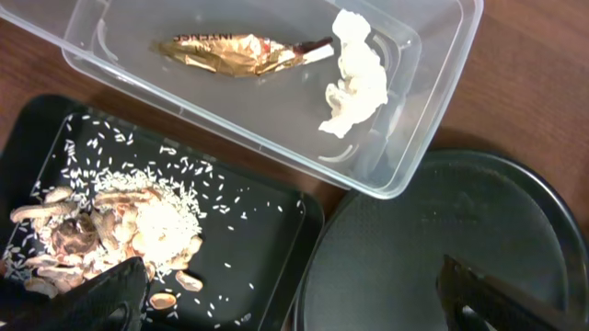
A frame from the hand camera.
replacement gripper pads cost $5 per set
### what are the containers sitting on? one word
table

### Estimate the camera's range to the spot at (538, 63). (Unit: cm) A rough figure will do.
37

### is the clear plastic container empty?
no, it isn't

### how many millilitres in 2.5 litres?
2500 ml

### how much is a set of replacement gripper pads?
$5 per set

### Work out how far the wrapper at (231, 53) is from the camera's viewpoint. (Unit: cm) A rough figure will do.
28

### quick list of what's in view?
clear tub, shiny wrapper, crumpled tissue, rice-like grains, brownish food pieces, black tray, round dark plate

